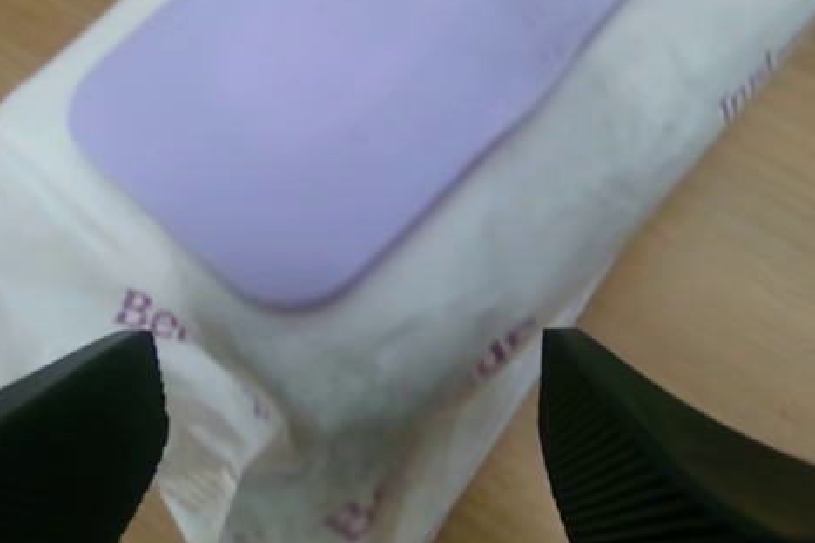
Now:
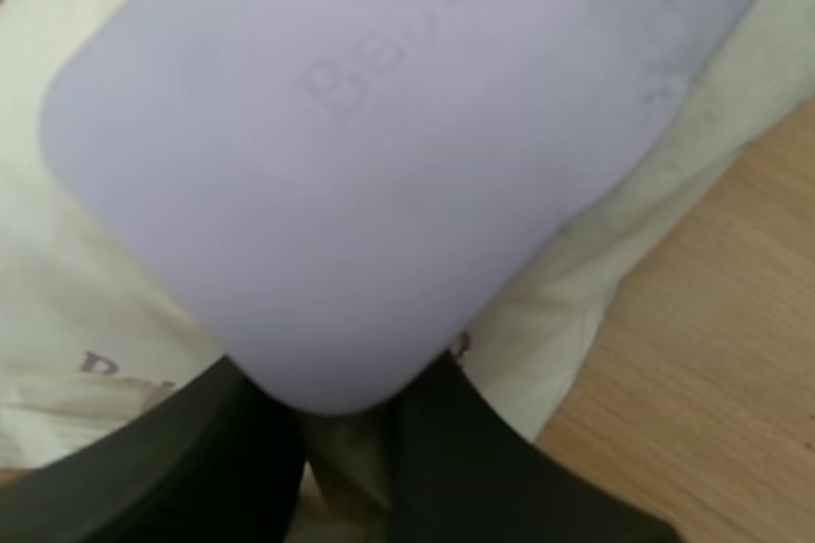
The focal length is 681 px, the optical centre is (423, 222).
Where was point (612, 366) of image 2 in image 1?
hidden
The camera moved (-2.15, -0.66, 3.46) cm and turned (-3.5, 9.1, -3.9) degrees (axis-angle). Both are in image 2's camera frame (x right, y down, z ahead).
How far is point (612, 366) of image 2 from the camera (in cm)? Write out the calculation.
Match in image 1: hidden, so can't triangulate
Depth by eye ≈ 13.6 cm
